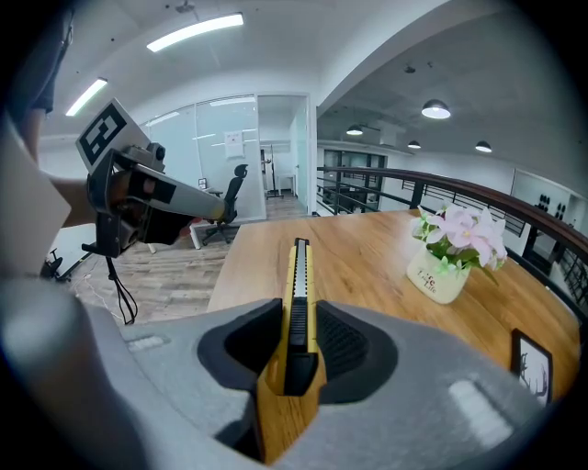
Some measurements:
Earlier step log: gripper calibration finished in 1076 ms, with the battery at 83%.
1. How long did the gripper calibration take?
The gripper calibration took 1076 ms.
2. Which is further into the scene, the point at (336, 218) or the point at (214, 175)?
the point at (214, 175)
3. Tell me the distance between the camera and the point at (393, 133). I need it in metres.
3.70 metres
4. Okay, how far behind the point at (414, 289) does the point at (371, 138) sit (metres)?
3.77 metres
5. Compute the depth of the spot at (299, 274) in camera coordinates. I need it in metres.
0.13 metres
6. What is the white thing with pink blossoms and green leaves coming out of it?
A flower pot
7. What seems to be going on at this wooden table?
Someone seems to be working at the table with hand-held grippers, though the exact task isn't clear.
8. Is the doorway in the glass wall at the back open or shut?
Open
